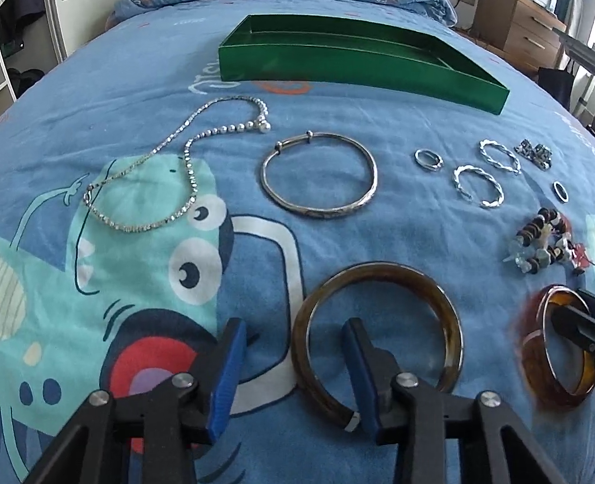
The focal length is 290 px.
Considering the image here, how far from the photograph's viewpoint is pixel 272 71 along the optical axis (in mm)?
224

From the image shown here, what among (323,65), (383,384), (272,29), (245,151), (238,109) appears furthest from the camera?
(272,29)

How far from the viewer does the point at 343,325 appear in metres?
0.12

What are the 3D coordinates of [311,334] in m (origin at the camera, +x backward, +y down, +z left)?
(-0.115, 0.038, -0.006)

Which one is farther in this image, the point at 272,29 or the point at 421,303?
the point at 272,29

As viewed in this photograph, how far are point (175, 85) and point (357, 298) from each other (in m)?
0.25

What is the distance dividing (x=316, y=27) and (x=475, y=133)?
300 mm

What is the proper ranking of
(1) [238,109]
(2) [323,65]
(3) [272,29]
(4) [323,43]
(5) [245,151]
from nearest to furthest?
(5) [245,151], (1) [238,109], (2) [323,65], (4) [323,43], (3) [272,29]

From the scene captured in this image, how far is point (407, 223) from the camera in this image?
0.15 m

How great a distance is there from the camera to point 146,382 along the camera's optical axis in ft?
0.33

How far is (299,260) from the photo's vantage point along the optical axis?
0.437 ft

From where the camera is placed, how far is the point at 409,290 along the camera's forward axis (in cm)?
12.5

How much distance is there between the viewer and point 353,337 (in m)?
0.10

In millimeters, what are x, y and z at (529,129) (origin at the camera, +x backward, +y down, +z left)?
(-240, -134, -273)

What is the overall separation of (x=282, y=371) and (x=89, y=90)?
38.6 cm

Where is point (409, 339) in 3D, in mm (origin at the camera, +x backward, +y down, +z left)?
(-113, 41, -48)

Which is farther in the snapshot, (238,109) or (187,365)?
(238,109)

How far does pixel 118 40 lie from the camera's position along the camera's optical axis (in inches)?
18.03

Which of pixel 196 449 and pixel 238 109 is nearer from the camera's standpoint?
pixel 196 449

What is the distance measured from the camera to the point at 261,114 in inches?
7.66

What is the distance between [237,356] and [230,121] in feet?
0.53

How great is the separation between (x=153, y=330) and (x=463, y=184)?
0.641 feet

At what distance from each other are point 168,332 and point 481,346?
141mm
